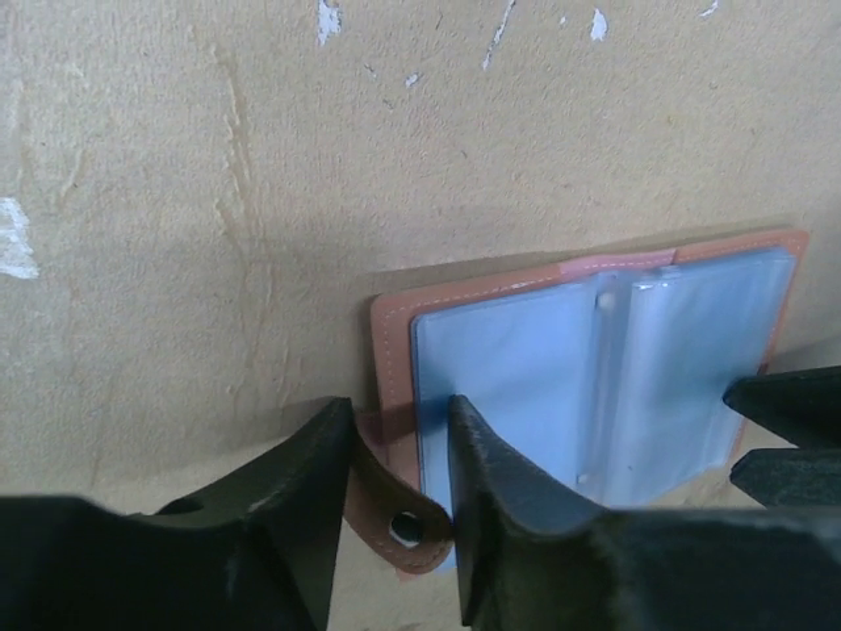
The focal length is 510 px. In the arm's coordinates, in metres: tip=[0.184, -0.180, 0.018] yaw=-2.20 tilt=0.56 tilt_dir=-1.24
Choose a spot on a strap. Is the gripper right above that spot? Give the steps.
Strap: at (381, 496)
Going straight down, the gripper lands at: (394, 399)
Offset right in the picture ≈ -0.010 m
Offset up in the picture ≈ -0.016 m
Picture right, in the arm's axes = (cos(yaw), sin(yaw)) = (cos(-2.20), sin(-2.20)) = (-0.589, -0.808)
Picture up, in the arm's axes = (-sin(yaw), cos(yaw)) = (0.808, -0.589)
Move = offset right × picture right + offset up × picture up = -0.010 × (-0.589, -0.808) + (-0.016) × (0.808, -0.589) = (-0.007, 0.018) m
Target = tip + move = (0.184, -0.180) + (-0.007, 0.018) = (0.177, -0.162) m
Length of the move = √((-0.007)² + 0.018²) = 0.019 m
Lined up (within 0.02 m)? 0.019 < 0.02, so yes
